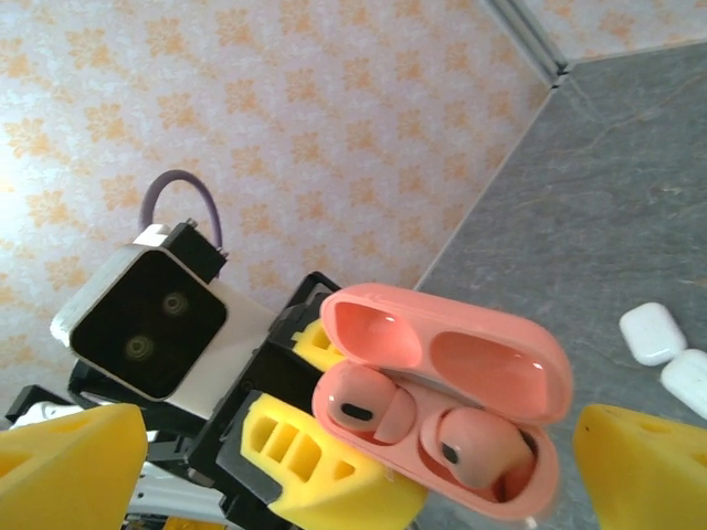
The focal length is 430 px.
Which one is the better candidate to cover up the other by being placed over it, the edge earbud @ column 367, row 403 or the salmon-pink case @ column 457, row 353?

the salmon-pink case

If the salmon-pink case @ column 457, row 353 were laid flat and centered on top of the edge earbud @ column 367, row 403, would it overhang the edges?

yes

